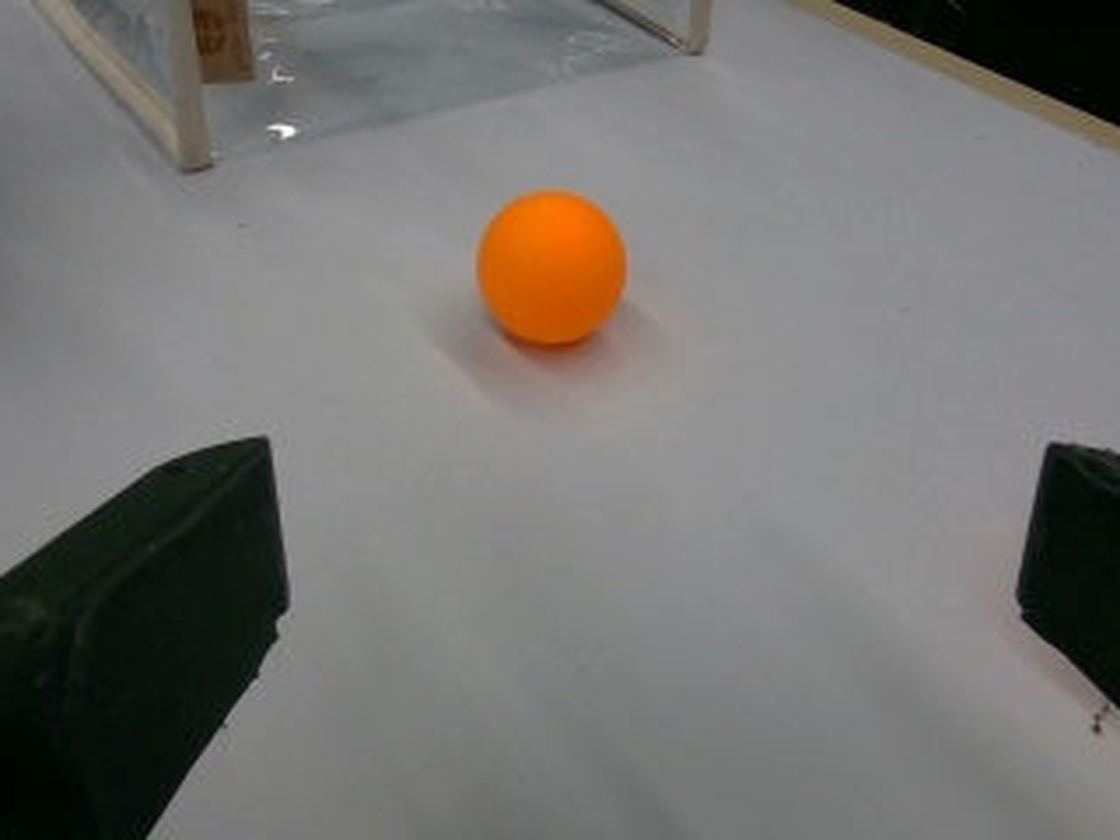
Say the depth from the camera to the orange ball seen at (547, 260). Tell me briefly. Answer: 18.9 cm or so.
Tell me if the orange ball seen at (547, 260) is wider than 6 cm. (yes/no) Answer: No.
